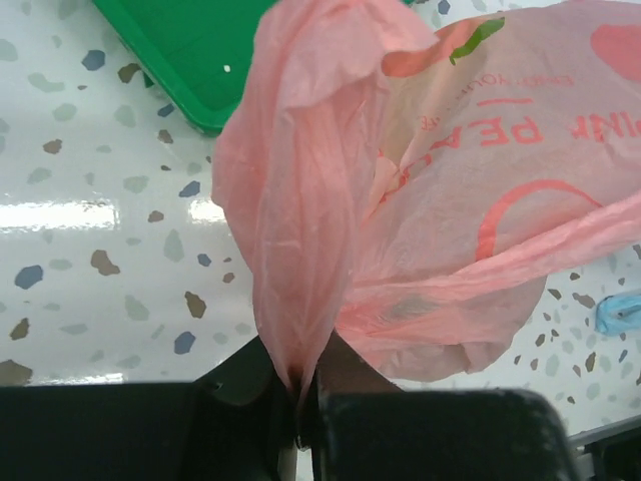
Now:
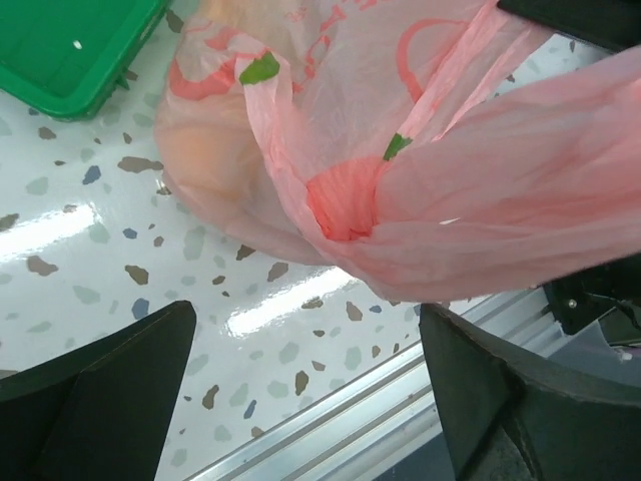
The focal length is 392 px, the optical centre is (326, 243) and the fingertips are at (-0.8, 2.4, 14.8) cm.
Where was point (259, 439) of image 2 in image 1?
out of view
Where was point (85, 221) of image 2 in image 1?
[165, 233]
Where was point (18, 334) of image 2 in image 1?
[50, 328]
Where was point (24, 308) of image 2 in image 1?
[68, 302]
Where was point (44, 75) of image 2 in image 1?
[191, 82]
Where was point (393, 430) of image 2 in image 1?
out of view
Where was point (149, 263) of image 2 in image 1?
[211, 297]
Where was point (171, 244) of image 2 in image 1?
[240, 284]
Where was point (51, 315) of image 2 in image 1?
[91, 319]
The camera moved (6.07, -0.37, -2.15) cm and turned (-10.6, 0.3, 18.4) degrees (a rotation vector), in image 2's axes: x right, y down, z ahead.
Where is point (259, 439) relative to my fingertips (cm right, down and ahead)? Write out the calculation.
Match in image 1: out of view, so can't triangulate
Estimated depth ≈ 31.6 cm
Right of the camera = (x - centre x) · depth / focal length = (259 - 326) · 31.6 / 392 = -5.4 cm
Down from the camera = (y - centre y) · depth / focal length = (439 - 243) · 31.6 / 392 = 15.8 cm
Offset = (right, down, depth) - fingertips = (-5.4, 15.8, 31.6) - (-0.8, 2.4, 14.8) = (-4.6, 13.4, 16.8) cm
Between the fingers? no
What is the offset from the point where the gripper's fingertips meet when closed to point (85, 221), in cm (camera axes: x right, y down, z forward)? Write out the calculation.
Match in image 1: (165, 233)
Lens distortion: small
Corrected for the turn = (165, 233) rotated by (10.6, -0.3, -18.4) degrees = (155, 213)
Shift in x = 155 - 85 = 70 px
Pixels from centre = 155 - 326 = -171 px
Depth = (focal length · move right - pixels from centre · move ahead) / shift = (392 · 6.07 - (-171) · (-2.15)) / 70 = (2379.44 - 367.65) / 70 = 2011.79 / 70 = 28.7 cm
Right of the camera ≈ -17.9 cm
Down from the camera ≈ -1.6 cm
Offset = (right, down, depth) - fingertips = (-17.9, -1.6, 28.7) - (-0.8, 2.4, 14.8) = (-17.1, -4.0, 13.9) cm
Between the fingers? no
